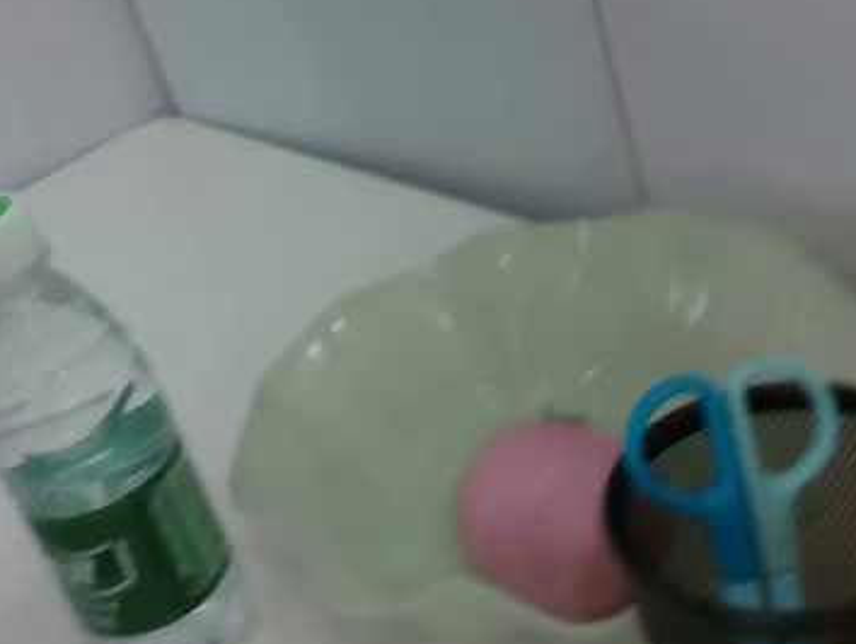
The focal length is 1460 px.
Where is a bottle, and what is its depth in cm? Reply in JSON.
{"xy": [97, 485], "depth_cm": 45.9}
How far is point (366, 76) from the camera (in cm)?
77.3
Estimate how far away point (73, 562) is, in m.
0.47
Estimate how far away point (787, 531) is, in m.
0.36
